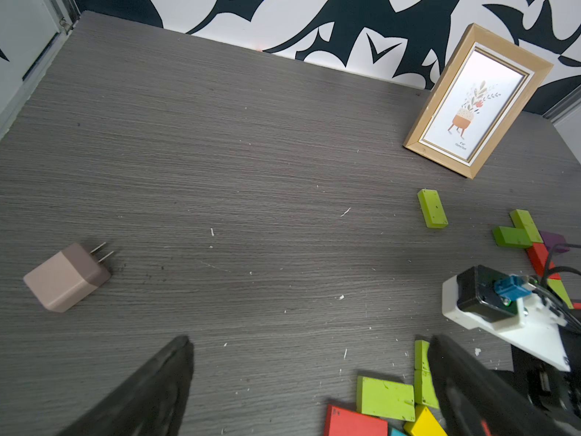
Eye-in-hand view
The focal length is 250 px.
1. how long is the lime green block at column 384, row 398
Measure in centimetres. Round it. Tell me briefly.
6 cm.
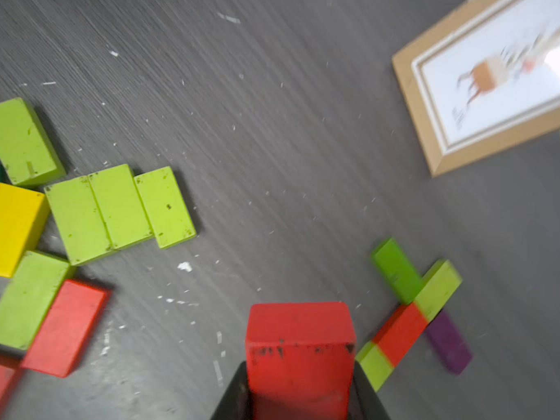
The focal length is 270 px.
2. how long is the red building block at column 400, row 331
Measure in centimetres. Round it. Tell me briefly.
5 cm.
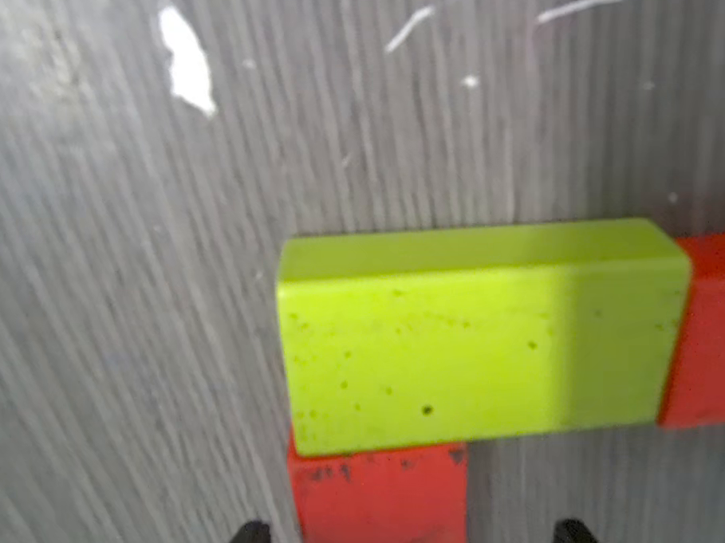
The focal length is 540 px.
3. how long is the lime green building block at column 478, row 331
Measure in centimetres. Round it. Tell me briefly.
6 cm.
